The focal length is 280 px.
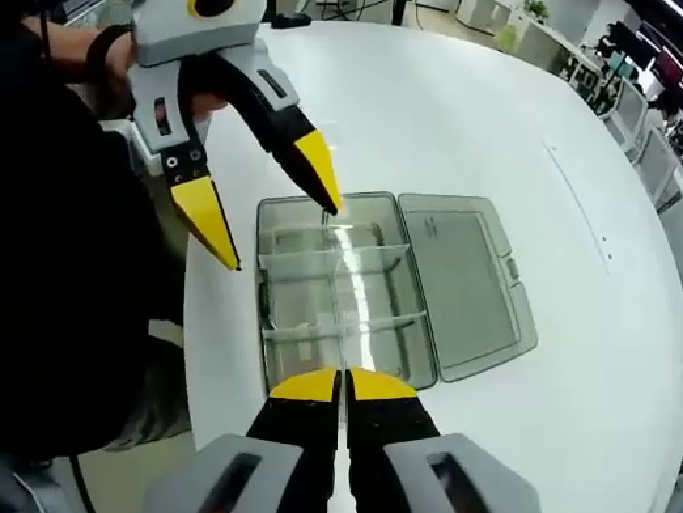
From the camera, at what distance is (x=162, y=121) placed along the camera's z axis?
0.106 meters

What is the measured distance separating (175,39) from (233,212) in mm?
188

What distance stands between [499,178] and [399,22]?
805 millimetres

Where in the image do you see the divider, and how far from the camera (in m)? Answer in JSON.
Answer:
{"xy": [339, 306], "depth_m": 0.236}

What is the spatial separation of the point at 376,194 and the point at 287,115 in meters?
0.113

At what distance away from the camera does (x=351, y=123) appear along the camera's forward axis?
1.117 ft

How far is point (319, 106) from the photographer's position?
35.1 centimetres

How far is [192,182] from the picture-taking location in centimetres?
11.2

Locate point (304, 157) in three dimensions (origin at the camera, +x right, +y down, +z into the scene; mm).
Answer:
(-21, -56, 149)

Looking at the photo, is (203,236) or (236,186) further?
(236,186)

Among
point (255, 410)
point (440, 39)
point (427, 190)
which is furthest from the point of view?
point (440, 39)

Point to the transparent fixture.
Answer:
[344,253]

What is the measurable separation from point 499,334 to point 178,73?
0.306 metres

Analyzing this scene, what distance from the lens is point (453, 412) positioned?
204mm

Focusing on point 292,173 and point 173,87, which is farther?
point 292,173

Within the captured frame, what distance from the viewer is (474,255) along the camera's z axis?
9.82 inches

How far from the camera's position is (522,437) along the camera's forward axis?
0.630 ft

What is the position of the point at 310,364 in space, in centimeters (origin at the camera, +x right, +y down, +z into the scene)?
(-2.4, 8.8, 21.2)

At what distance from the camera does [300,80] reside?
380 mm
